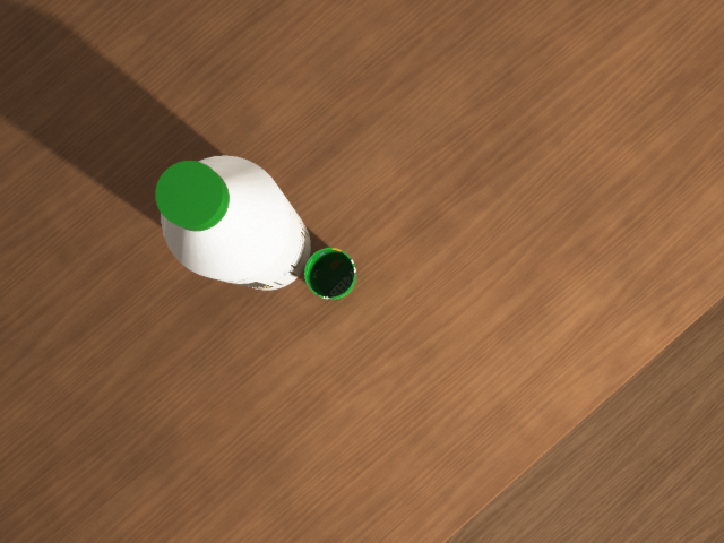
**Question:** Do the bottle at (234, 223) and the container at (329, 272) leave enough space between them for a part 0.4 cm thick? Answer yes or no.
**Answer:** Yes

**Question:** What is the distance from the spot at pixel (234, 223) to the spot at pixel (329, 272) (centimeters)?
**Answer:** 17.5

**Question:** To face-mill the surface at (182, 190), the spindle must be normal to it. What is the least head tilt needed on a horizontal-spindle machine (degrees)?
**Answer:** 90

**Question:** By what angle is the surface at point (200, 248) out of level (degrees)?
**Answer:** 62

